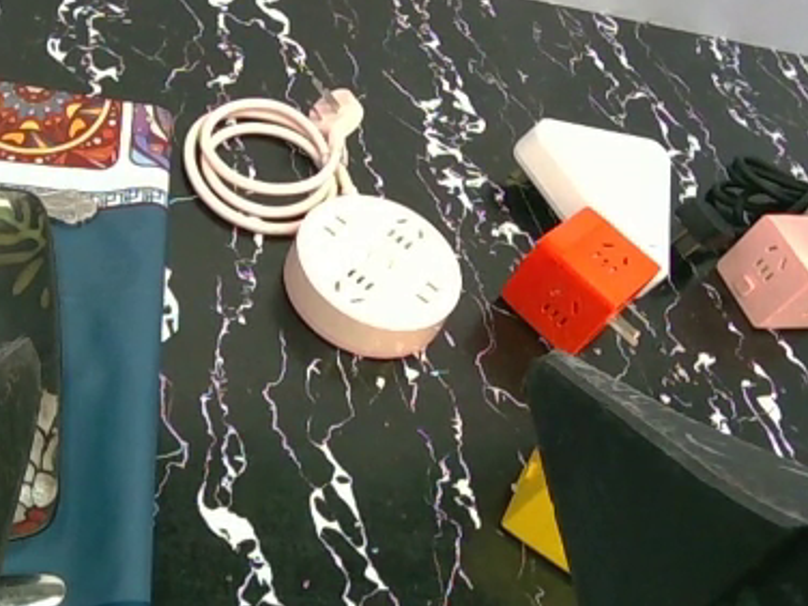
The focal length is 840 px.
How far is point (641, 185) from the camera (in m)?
0.590
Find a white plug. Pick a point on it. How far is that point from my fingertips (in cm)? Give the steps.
Where the fingertips would meet: at (288, 361), depth: about 14.9 cm
White plug: at (374, 282), depth: about 47.1 cm
Forward = object depth - fingertip depth = 47.1 - 14.9 = 32.2 cm
Right of the fingertips: about 4.4 cm
Down from the fingertips: about -0.3 cm
Total distance = sqrt(forward^2 + right^2 + down^2) = sqrt(32.2^2 + 4.4^2 + (-0.3)^2) = 32.5 cm
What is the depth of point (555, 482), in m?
0.137
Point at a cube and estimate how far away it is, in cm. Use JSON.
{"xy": [796, 271], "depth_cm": 55.1}
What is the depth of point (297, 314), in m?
0.478
